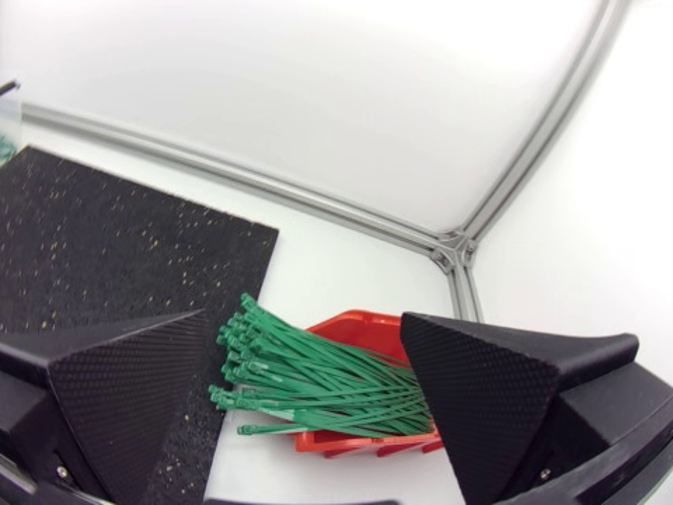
Tell me the distance from the camera to the red box near (355, 326).
344 mm
Tell me the distance from the camera to point (184, 136).
552 mm
Tell me the distance from the camera to point (383, 392).
361 mm
Tell me the distance from the camera to point (349, 159).
572 mm
Tell me the distance from the camera to point (292, 142).
555 mm
Tell me the distance from the camera to point (194, 37).
412 mm
